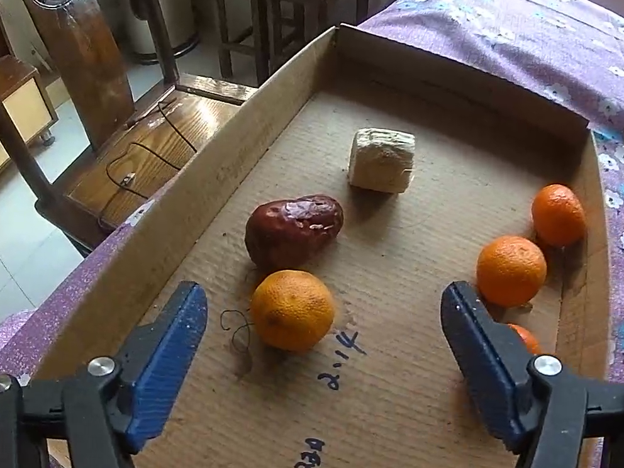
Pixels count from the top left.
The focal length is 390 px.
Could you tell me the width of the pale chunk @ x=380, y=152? 3.1 centimetres
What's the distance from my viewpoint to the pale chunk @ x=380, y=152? 18.9 centimetres
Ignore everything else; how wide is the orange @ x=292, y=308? 3.2 centimetres
